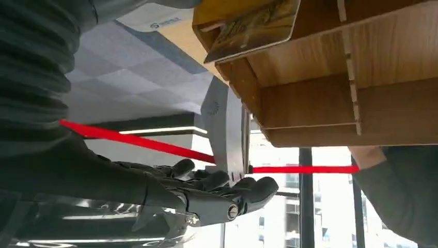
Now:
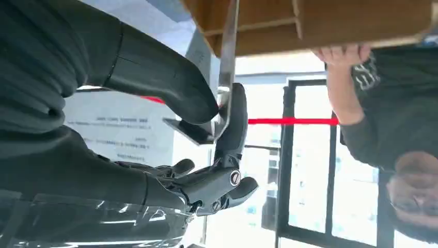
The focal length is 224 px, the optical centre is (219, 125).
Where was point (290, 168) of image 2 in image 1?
[312, 213]
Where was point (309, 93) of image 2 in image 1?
hidden
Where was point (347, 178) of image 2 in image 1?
[377, 226]
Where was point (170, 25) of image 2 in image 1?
[185, 77]
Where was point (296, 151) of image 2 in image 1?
[316, 195]
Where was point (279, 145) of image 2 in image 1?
[298, 191]
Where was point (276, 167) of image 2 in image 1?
[295, 212]
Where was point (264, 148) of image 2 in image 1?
[282, 195]
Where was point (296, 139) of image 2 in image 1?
[315, 182]
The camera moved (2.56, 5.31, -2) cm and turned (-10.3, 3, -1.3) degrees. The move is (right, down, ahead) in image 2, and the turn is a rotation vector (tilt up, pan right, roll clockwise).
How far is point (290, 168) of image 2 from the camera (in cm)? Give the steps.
In image 1: (312, 213)
Lens distortion: small
With the camera's turn undone = (312, 213) rotated by (10.3, -3, 1.3) degrees = (293, 170)
Parallax in x = 293 − 290 = 3 px, too small to triangulate
Estimated depth ≈ 335.6 cm
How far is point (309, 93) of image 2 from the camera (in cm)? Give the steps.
In image 1: hidden, so can't triangulate
Estimated depth ≈ 339.8 cm
